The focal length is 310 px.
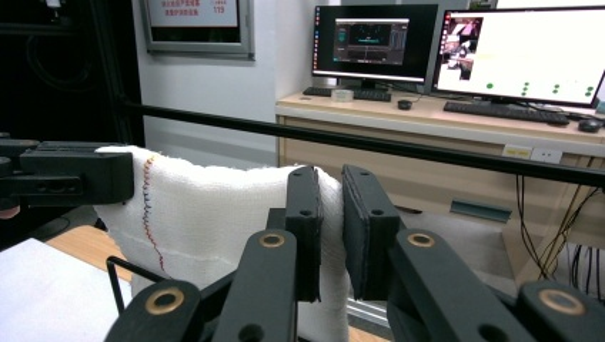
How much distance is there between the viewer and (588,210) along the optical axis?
1.050 meters

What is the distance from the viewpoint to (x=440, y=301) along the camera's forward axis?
0.169 ft

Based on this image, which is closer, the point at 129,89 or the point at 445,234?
the point at 129,89

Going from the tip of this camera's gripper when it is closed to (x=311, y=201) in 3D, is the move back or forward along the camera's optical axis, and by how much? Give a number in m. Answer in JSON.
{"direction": "back", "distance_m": 0.029}

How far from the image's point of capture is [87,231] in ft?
2.214

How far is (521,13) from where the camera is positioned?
121.0cm

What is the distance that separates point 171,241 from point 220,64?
4.840 feet

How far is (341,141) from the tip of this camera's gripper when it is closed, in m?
0.931

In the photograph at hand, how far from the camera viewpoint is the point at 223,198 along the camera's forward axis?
12.1 cm

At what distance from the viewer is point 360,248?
0.264 ft

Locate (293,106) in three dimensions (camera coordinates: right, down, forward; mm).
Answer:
(-35, -297, 1402)

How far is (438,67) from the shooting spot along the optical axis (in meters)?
1.439

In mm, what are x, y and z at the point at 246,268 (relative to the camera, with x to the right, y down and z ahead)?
(-10, 18, 57)

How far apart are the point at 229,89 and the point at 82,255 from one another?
1.059 metres

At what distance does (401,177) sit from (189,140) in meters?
1.160

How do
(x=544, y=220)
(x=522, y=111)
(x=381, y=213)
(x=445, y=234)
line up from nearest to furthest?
(x=381, y=213) → (x=544, y=220) → (x=522, y=111) → (x=445, y=234)

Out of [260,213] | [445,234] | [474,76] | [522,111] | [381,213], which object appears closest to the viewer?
[381,213]

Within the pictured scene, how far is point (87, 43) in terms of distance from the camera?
132.1cm

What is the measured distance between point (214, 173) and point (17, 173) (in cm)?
7.9

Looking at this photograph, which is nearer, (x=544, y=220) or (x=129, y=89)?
(x=544, y=220)

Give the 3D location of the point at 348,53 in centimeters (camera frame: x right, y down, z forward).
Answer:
(25.4, -62.8, 163.8)

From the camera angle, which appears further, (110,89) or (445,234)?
(445,234)

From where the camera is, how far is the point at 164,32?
59.70 inches

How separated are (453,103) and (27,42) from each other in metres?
1.779

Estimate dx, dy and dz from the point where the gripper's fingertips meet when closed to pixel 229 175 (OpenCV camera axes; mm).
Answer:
(-39, -6, 16)

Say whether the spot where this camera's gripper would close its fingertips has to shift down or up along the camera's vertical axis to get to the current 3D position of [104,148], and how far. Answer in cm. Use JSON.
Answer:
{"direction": "up", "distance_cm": 1.9}

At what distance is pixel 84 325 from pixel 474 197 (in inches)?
50.63
